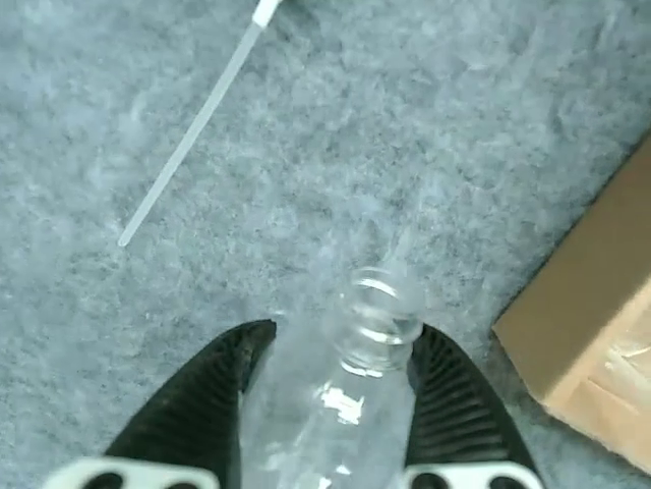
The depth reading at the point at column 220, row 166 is 14.4 centimetres.
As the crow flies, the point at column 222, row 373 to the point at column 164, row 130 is 8.0 centimetres.
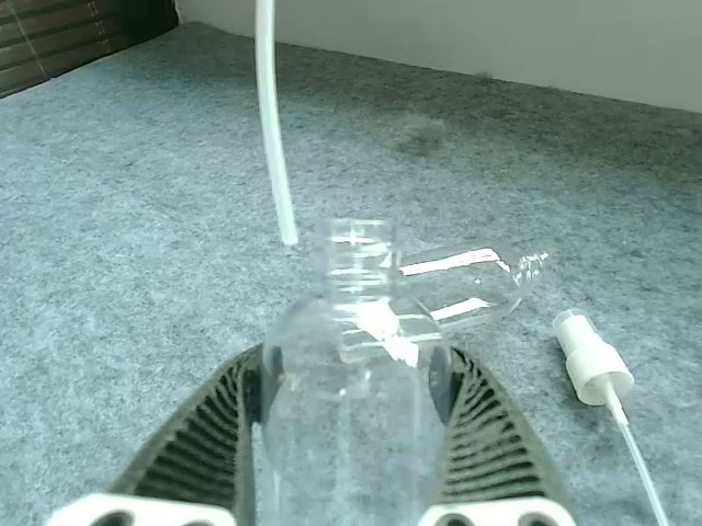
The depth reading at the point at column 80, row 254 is 32.8 centimetres.
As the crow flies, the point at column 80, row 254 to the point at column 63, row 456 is 15.0 centimetres.
